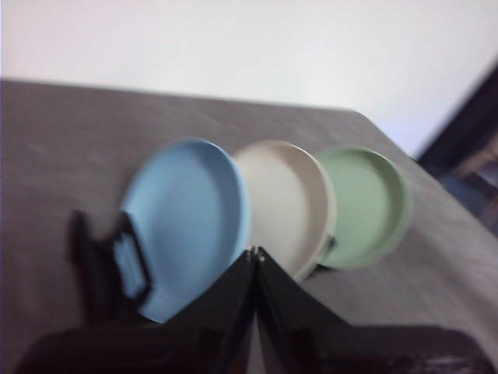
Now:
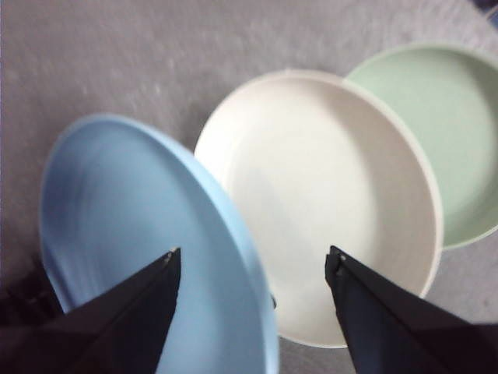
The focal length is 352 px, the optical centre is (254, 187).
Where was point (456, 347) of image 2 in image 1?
on the gripper
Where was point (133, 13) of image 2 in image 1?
[176, 133]
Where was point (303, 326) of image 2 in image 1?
hidden
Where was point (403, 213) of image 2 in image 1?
[320, 206]
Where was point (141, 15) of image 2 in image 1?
[180, 134]
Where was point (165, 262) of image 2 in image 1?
on the gripper
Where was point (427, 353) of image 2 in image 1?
on the gripper
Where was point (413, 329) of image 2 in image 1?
on the gripper
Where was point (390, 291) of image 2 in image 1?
on the gripper
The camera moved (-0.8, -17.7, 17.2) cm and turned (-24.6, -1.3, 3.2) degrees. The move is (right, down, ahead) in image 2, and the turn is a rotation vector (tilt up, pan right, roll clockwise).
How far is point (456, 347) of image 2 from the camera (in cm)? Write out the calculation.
Same point in image 1: it moves with the camera, so can't triangulate
Estimated depth ≈ 6.4 cm
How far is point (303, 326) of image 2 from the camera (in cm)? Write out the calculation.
Same point in image 1: hidden, so can't triangulate
Estimated depth ≈ 26.9 cm
